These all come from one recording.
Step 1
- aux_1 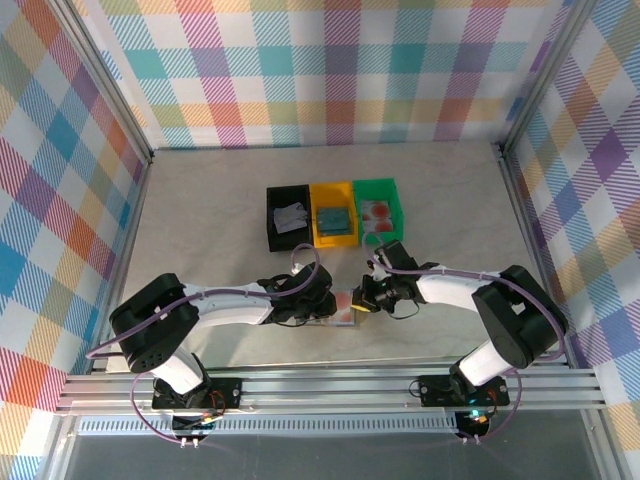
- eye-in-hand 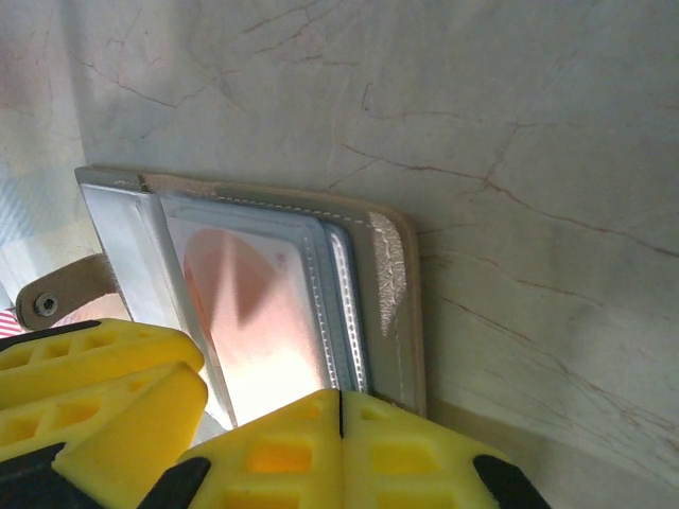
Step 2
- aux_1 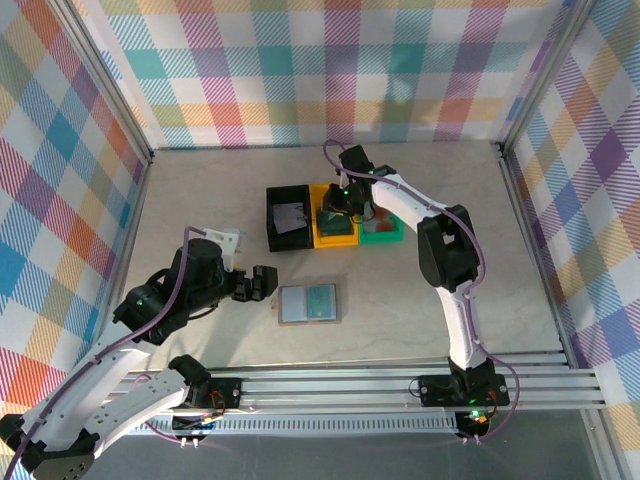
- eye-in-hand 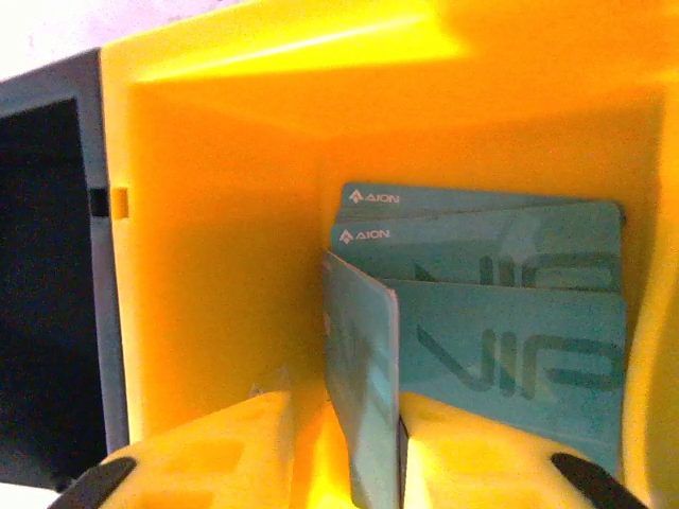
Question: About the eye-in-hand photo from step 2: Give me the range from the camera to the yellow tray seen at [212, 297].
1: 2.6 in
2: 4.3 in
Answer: 2

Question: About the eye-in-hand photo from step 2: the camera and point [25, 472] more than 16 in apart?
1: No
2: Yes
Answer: 1

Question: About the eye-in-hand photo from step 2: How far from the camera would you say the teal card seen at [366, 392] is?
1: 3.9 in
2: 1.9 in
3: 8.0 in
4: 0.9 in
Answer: 1

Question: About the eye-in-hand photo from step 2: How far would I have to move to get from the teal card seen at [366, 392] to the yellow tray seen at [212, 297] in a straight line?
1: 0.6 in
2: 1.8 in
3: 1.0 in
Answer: 2

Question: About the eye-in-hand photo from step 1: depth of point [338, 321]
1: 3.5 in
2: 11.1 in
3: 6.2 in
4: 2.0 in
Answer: 1

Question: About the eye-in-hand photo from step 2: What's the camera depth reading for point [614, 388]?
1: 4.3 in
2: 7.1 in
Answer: 1

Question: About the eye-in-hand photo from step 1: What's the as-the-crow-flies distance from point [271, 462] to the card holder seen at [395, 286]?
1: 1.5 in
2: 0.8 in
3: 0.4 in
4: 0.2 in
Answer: 1

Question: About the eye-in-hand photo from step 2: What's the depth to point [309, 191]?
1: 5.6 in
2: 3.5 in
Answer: 1

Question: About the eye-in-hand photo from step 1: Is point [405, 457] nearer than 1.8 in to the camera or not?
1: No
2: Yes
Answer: 1

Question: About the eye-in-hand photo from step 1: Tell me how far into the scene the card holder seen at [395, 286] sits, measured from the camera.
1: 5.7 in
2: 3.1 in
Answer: 2

